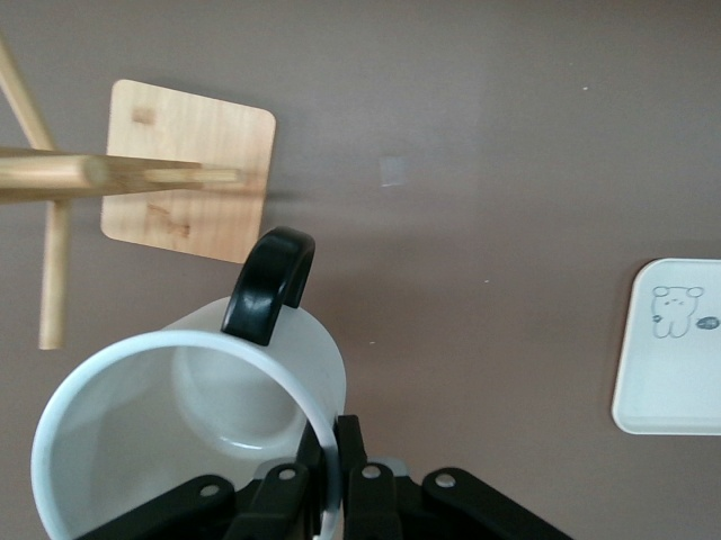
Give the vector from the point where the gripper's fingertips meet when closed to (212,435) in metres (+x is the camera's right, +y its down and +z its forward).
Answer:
(-0.060, 0.012, 0.037)

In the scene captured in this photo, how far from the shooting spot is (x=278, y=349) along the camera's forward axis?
139 millimetres

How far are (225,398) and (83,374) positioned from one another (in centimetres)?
8.2

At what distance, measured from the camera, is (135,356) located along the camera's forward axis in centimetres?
15.7

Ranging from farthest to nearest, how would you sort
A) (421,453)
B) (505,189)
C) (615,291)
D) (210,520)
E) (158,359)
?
(421,453) > (615,291) > (505,189) > (158,359) > (210,520)

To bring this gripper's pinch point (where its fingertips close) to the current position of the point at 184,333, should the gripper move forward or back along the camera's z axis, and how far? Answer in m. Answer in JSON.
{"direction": "back", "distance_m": 0.040}

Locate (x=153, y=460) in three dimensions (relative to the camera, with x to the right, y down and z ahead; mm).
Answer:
(-83, 73, 170)

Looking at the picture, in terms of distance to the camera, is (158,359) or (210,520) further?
(158,359)

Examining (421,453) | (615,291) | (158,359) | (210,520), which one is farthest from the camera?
(421,453)

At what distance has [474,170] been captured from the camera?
462 millimetres

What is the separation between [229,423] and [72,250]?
1.222 feet

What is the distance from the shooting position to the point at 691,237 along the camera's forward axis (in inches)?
19.18

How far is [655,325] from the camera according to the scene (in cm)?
50.6

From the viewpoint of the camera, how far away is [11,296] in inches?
18.69

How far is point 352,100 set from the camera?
44.2cm

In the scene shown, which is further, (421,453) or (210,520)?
(421,453)

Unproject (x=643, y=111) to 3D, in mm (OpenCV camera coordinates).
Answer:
(295, -172, 455)

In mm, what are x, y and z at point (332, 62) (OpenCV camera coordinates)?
(-31, -212, 433)

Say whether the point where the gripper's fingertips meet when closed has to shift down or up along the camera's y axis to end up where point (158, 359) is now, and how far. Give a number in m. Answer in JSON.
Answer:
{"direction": "up", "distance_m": 0.028}

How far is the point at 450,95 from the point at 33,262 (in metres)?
0.48

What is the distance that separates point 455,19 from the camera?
0.43 meters

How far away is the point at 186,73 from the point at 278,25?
103 mm

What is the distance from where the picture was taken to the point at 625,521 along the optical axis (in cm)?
57.0

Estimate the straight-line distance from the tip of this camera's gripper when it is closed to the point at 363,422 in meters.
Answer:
0.38

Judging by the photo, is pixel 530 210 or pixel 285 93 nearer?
pixel 285 93

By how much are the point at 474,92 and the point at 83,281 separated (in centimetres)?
46.3

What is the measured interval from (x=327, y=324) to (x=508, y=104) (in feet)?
1.00
